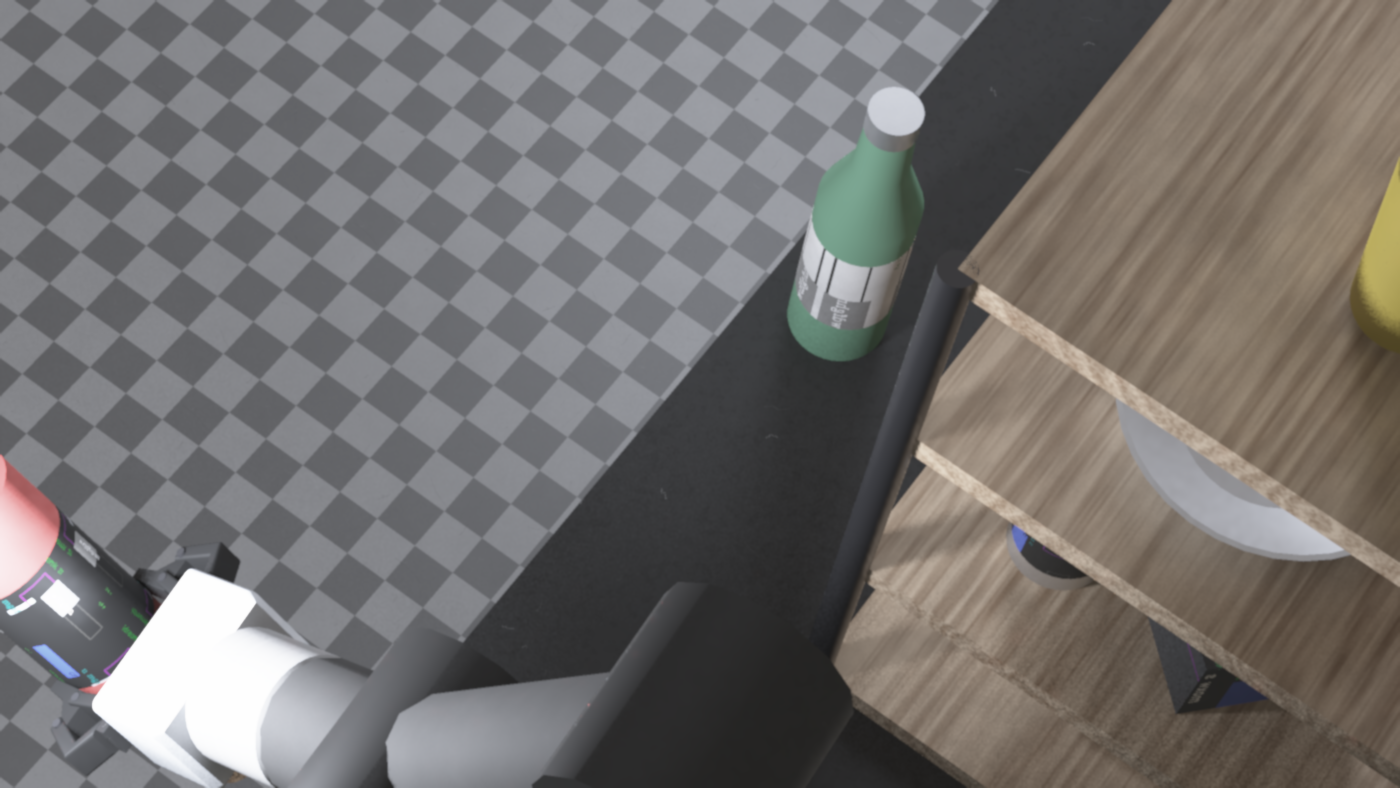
The camera's distance to the spot at pixel [341, 79] comes out to 265 cm.
The spot at pixel [494, 692] appears at a camera distance of 117 cm.
Checking the bottle @ [860, 235] against the spot at pixel [178, 175], the farther from the camera turns out to be the spot at pixel [178, 175].
